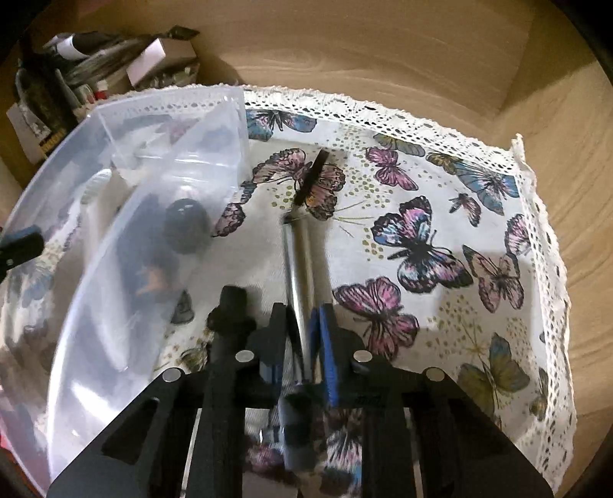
Is a butterfly cloth in the frame? Format: JSON -> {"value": true}
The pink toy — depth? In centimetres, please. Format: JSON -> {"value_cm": null}
